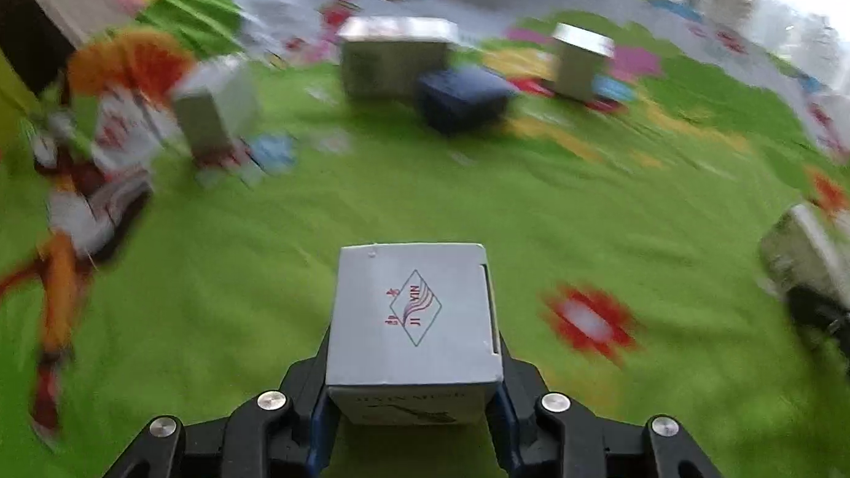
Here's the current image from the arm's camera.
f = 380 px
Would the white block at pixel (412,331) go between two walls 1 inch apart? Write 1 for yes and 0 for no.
0
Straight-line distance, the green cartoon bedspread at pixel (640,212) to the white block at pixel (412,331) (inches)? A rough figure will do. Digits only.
6
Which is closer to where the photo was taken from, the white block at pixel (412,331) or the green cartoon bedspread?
white block
